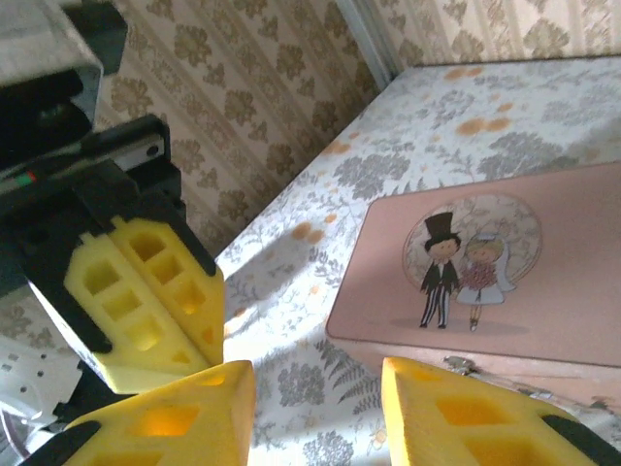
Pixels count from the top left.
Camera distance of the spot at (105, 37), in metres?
0.096 metres
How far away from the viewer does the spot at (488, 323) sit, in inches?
10.8 inches
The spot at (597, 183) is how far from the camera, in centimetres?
29.8 centimetres
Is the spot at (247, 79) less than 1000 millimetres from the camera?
Yes
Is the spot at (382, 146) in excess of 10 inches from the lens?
Yes
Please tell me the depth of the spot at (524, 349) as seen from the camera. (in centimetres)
25.0 centimetres
